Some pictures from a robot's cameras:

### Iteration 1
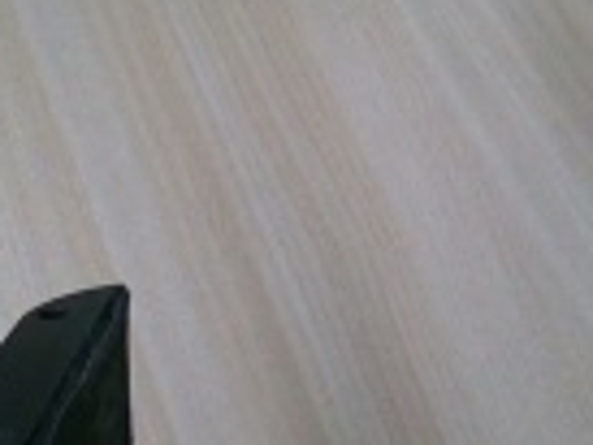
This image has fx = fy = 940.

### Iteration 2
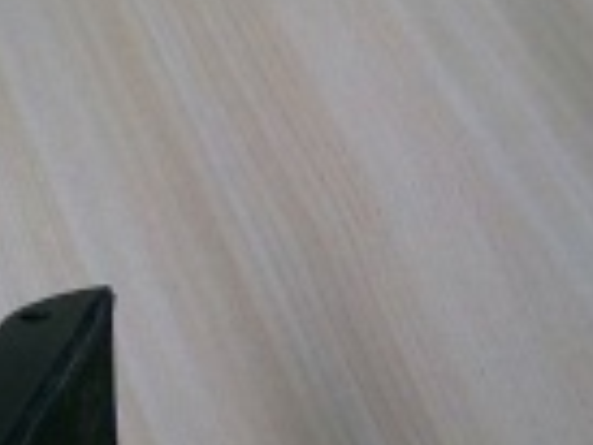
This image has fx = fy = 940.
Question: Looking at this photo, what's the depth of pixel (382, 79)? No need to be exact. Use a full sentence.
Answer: The camera depth at pixel (382, 79) is 20 centimetres.

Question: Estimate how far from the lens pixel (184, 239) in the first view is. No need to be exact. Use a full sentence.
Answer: Pixel (184, 239) in the first view is at a depth of 20 centimetres.

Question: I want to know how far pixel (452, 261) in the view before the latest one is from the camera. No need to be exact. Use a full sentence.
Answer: Pixel (452, 261) in the view before the latest one sits 19 centimetres from the camera.

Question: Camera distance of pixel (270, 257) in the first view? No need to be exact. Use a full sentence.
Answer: The estimated depth of pixel (270, 257) in the first view from the camera is 19 centimetres.

